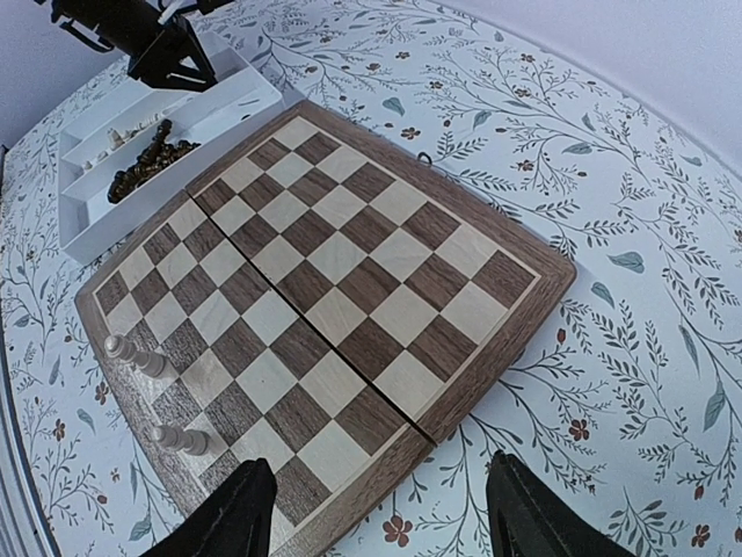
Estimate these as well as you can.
1. What's the planar correction from the current tool axis to the white two-compartment tray at (217, 116)?
a: right by 174 millimeters / down by 80 millimeters
b: left by 174 millimeters / down by 80 millimeters
c: left by 174 millimeters / up by 80 millimeters
d: right by 174 millimeters / up by 80 millimeters
c
2. Which side of the fingers is the board at (333, 298) on, and how far over?
a: left by 25 millimeters
b: right by 25 millimeters
a
3. how far ahead along the gripper direction is the white two-compartment tray at (217, 116)
a: 787 millimeters
b: 1654 millimeters
c: 374 millimeters
c
4. How far in front of the tool tip does the board at (333, 298) sit along the gripper's axis, ignoring sideways offset?
a: 93 millimeters
b: 155 millimeters
b
